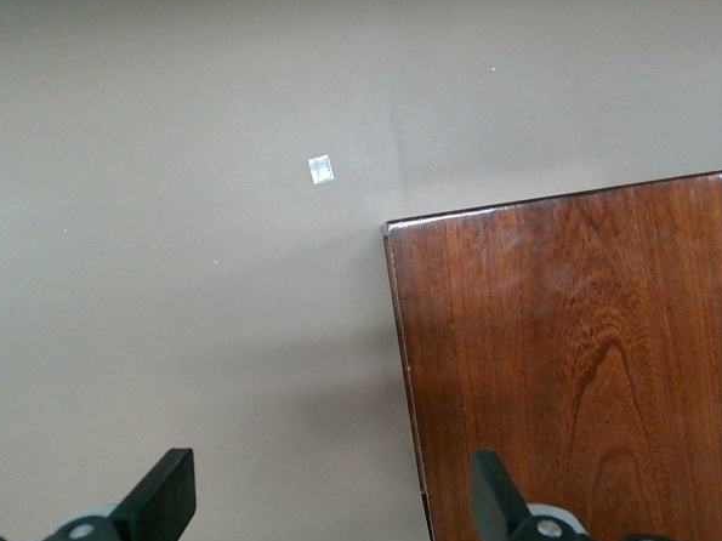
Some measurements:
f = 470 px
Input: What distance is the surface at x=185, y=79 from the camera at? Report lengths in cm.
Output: 54.3 cm
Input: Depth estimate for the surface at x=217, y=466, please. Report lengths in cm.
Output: 57.9 cm
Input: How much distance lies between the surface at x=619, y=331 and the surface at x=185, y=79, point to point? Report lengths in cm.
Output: 51.5 cm
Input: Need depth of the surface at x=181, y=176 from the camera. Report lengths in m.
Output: 0.552 m
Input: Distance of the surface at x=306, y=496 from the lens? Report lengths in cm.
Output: 58.1 cm
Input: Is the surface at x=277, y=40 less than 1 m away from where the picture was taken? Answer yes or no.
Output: yes
